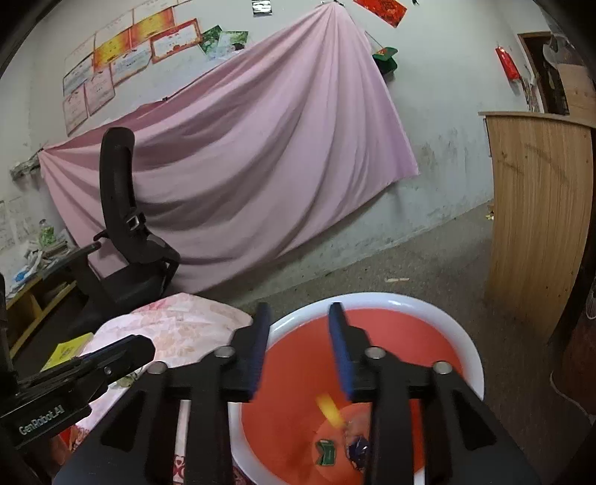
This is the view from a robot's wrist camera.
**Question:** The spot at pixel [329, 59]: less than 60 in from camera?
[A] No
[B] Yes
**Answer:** [B] Yes

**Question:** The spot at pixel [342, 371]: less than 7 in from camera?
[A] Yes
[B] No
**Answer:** [A] Yes

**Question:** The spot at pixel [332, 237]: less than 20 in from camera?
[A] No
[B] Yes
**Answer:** [A] No

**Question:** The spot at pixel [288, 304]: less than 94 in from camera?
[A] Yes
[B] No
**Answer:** [A] Yes

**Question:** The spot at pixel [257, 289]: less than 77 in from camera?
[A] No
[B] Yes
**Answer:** [B] Yes

